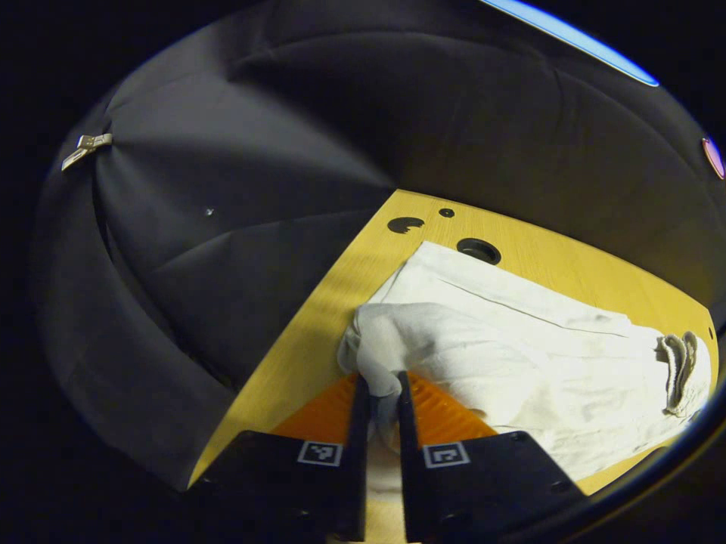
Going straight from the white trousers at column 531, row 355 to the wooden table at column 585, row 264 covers 25 centimeters.
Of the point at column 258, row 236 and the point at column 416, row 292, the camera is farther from the point at column 258, row 236.
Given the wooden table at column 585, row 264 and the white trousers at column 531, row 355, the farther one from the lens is the wooden table.
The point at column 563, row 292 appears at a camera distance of 21 centimeters.
